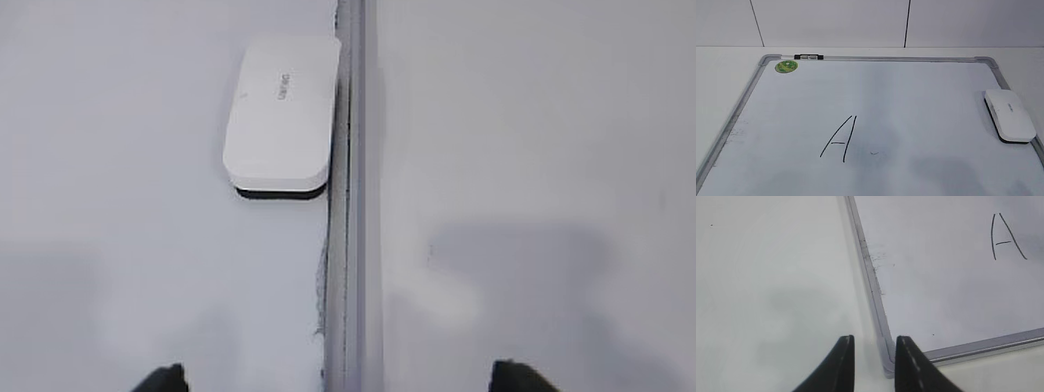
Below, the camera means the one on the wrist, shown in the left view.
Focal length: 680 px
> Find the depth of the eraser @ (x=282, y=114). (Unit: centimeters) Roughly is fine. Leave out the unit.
40
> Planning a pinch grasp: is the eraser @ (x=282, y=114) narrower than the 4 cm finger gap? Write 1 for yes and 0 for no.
0
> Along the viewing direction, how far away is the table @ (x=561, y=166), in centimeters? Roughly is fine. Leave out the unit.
42
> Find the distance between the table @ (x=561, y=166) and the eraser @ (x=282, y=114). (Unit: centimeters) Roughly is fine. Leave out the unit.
17
